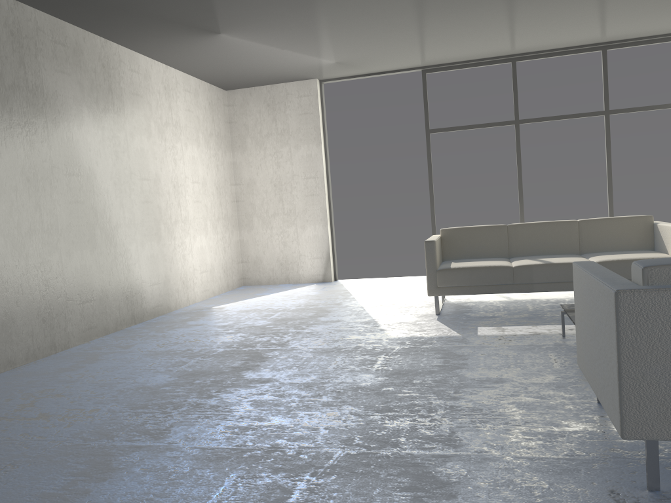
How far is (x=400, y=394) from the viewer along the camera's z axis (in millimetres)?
2716

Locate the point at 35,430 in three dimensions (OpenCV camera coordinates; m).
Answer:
(-1.34, 0.80, 2.60)

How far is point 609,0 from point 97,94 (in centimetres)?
442

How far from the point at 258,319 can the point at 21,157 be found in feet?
7.16

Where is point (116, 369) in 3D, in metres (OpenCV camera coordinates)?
(-1.37, 0.73, 3.62)

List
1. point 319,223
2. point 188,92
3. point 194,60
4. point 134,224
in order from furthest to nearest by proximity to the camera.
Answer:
point 319,223 → point 188,92 → point 194,60 → point 134,224

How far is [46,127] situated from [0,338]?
1.55 meters

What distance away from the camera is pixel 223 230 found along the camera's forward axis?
707cm

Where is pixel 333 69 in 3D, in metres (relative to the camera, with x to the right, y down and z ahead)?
(-0.03, -2.09, 6.69)

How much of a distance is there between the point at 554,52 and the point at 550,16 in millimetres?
1344

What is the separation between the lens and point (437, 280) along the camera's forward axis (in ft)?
14.9

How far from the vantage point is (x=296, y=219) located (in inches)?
287

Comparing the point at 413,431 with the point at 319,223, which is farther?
the point at 319,223

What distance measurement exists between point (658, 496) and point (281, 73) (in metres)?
5.94

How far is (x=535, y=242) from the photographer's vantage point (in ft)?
16.1

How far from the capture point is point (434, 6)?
4812mm

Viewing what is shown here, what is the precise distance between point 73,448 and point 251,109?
18.3ft

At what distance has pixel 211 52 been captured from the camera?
564 cm

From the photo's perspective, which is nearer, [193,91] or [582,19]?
[582,19]

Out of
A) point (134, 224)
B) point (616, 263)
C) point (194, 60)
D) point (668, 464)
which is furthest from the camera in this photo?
point (194, 60)

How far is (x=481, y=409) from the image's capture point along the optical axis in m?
2.45

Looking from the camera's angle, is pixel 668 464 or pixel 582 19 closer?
pixel 668 464

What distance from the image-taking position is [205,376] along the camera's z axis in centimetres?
329
